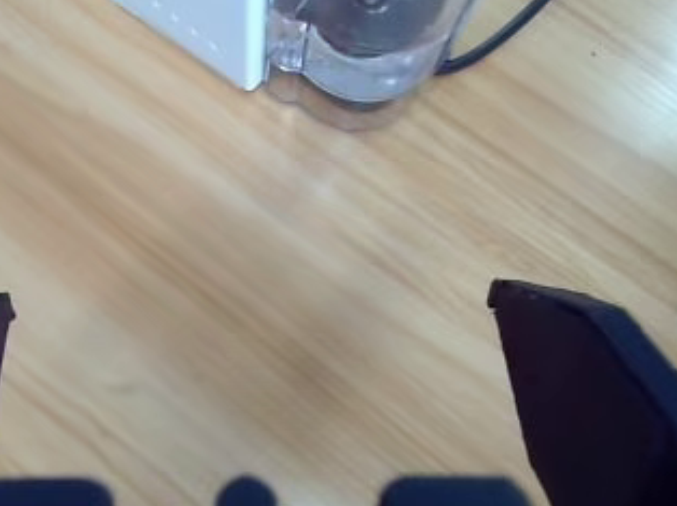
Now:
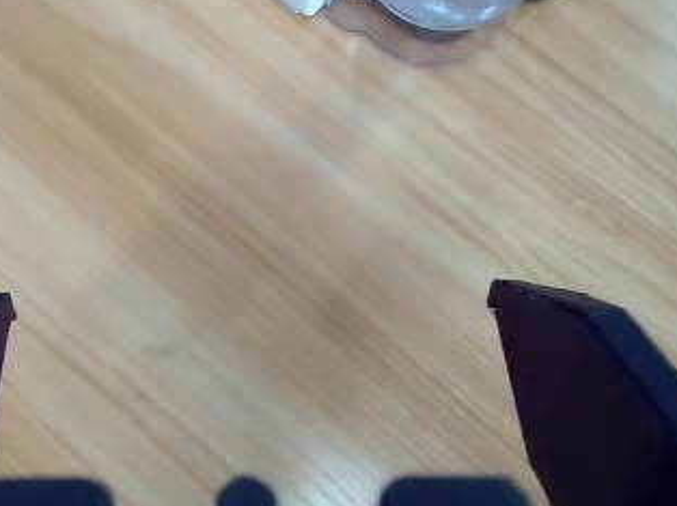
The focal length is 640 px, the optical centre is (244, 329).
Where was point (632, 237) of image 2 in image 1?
[542, 275]
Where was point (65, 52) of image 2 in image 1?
[33, 124]
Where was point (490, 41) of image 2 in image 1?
[408, 110]
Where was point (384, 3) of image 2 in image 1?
[313, 79]
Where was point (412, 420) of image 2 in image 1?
[356, 445]
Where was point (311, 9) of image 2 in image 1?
[251, 85]
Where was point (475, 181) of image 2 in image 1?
[402, 230]
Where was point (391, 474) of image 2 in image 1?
[338, 496]
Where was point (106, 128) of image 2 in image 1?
[71, 190]
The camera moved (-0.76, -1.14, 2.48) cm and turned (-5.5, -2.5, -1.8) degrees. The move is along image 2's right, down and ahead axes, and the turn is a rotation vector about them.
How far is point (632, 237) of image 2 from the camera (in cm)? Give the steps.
Match in image 1: (542, 275)
Lens distortion: small
Without the rotation = (542, 275) rotated by (5.5, 2.5, 1.8) degrees = (583, 221)
Parallax in x = 583 - 632 = -49 px
Pixels from centre = 583 - 244 = 339 px
Depth = (focal length * move right - pixels from centre * move ahead) / parallax = (640 * (-0.76) - 339 * 2.48) / (-49) = (-486.4 - 840.72) / (-49) = -1327.12 / (-49) = 27.1 cm
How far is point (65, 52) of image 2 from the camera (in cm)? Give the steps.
Match in image 1: (33, 124)
Lens distortion: small
Without the rotation = (33, 124) rotated by (5.5, 2.5, 1.8) degrees = (64, 51)
Parallax in x = 64 - 65 = -1 px, too small to triangulate
Estimated depth ~ 28.4 cm
